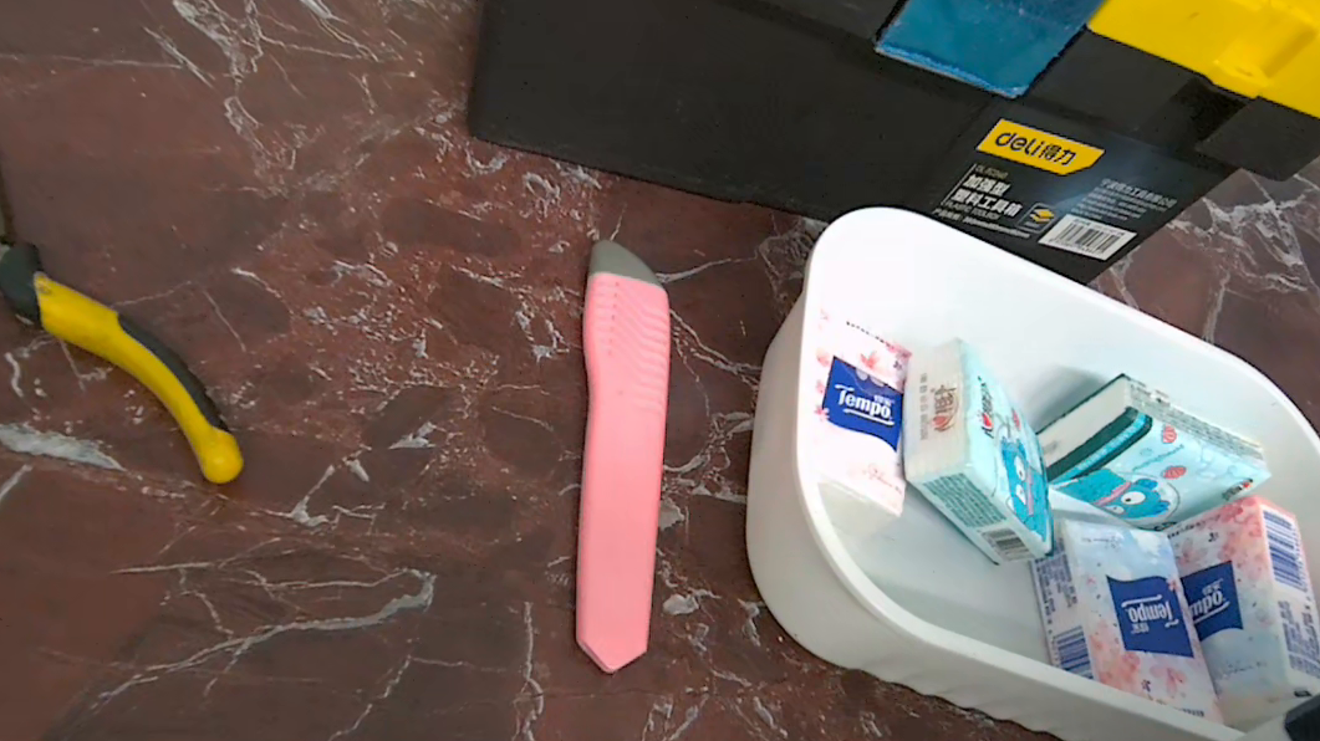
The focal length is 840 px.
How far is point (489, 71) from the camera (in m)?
0.321
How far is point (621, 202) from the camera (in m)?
0.367
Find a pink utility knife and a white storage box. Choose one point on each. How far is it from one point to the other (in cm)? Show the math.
Pink utility knife: at (621, 291), depth ≈ 32.5 cm
White storage box: at (903, 623), depth ≈ 23.9 cm
Gap across the image ≈ 13.2 cm
Depth gap = 32.5 - 23.9 = 8.6 cm
Total distance = √(gap across the image² + depth gap²) = √(13.2² + 8.6²) = 15.8 cm
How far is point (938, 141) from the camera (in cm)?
35.2
